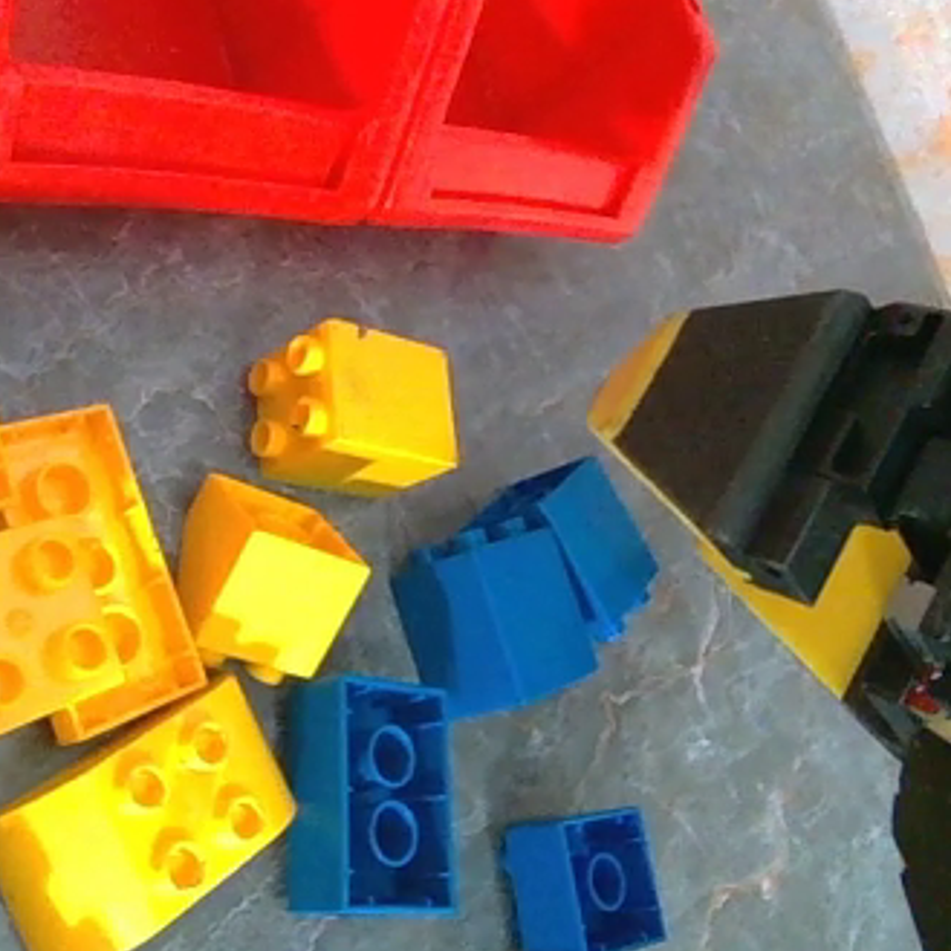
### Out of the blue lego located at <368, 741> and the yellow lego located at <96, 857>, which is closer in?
the yellow lego

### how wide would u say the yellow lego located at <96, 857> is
3.3 centimetres

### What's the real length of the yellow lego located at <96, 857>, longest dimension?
5.8 centimetres

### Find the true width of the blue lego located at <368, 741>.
3.5 centimetres

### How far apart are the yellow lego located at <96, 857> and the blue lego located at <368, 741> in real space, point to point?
6.7 centimetres

